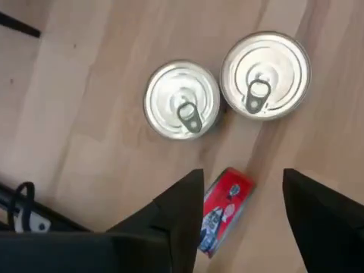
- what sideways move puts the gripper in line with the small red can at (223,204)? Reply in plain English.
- 0.5cm left or so.
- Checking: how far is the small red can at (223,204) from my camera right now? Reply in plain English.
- 20.7cm from the camera.
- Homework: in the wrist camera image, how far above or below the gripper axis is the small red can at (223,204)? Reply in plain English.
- The small red can at (223,204) is 6.7cm down.
